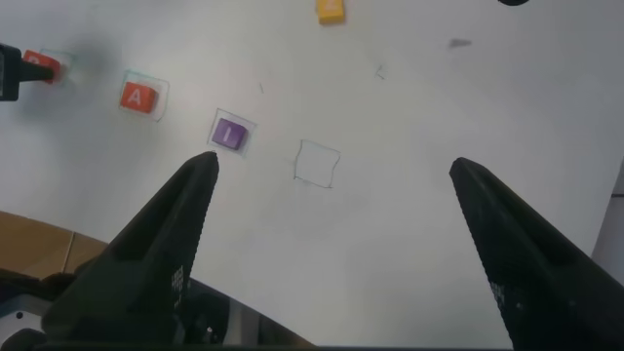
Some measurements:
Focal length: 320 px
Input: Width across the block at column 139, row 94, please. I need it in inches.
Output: 1.4 inches
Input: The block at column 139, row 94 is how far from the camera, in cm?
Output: 37.2 centimeters
